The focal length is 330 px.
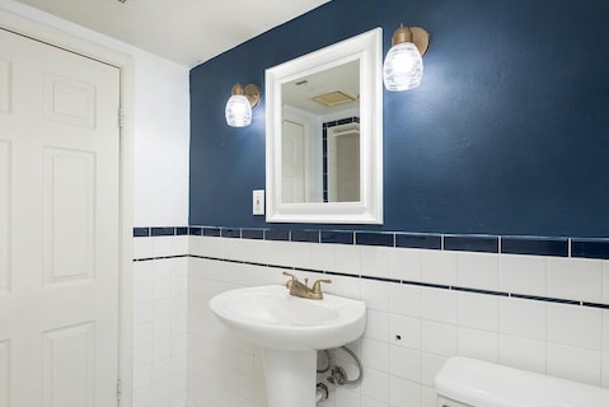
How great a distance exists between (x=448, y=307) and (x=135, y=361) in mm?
1560

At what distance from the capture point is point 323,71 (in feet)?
4.85

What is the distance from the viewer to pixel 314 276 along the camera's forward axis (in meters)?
1.47

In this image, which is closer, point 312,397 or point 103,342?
point 312,397

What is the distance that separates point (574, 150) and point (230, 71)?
1533 millimetres

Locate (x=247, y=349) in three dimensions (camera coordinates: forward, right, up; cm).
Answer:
(166, -30, -75)

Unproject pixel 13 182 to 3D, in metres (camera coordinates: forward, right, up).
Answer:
(1.28, -1.22, 0.09)

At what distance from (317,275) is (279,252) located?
0.23 meters

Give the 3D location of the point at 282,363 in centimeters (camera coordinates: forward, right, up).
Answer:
(121, -9, -60)

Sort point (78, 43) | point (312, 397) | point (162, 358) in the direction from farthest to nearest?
point (162, 358) > point (78, 43) > point (312, 397)

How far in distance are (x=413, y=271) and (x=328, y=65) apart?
91 centimetres

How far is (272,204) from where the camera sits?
1.60 meters

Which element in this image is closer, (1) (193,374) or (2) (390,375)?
(2) (390,375)

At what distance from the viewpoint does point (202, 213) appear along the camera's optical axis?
191 cm

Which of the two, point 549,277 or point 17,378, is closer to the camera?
point 549,277

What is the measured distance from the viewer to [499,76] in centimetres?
113

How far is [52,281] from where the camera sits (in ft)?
4.56

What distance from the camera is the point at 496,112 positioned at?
112 centimetres

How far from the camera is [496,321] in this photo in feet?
3.61

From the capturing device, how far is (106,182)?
62.4 inches

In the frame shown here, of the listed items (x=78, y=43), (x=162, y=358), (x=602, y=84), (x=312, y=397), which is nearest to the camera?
(x=602, y=84)

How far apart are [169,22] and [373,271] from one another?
1.47 meters

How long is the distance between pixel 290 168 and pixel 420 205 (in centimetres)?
61
